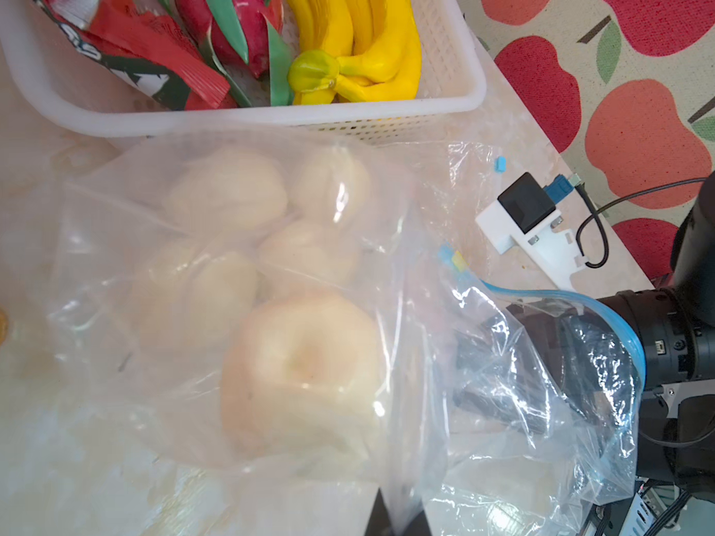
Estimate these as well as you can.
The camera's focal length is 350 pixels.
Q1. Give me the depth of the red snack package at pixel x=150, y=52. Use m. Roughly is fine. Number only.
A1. 0.19

